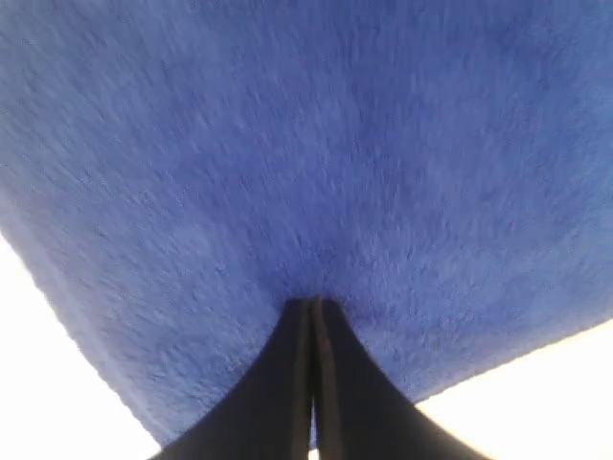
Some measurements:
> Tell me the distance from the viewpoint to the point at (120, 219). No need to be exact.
4 inches.
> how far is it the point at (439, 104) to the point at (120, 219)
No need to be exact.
I get 3 inches.
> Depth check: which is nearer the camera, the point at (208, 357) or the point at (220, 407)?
The point at (220, 407) sits closer.
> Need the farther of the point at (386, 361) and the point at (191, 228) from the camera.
The point at (386, 361) is the farther one.
